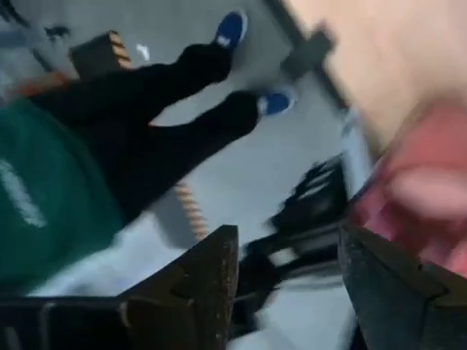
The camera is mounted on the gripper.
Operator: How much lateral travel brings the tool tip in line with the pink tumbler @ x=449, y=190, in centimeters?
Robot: Right 11.8 cm.
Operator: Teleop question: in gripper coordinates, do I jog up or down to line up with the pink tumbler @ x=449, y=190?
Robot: Down.
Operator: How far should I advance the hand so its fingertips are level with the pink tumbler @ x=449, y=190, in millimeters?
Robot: Approx. 101 mm.
